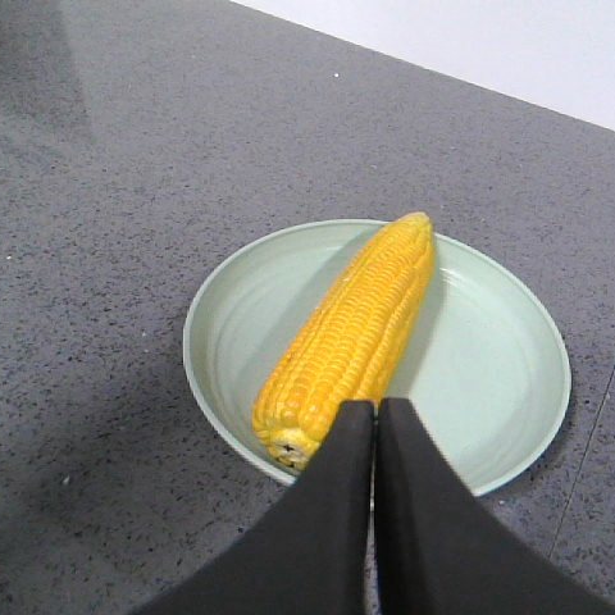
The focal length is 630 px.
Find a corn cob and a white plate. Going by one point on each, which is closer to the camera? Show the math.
Corn cob: pixel (345, 352), depth: about 28.0 cm
White plate: pixel (484, 374), depth: about 31.8 cm
Depths: 28.0 < 31.8
Closer: corn cob
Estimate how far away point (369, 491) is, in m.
0.093
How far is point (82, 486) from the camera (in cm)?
25.5
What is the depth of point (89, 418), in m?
0.278
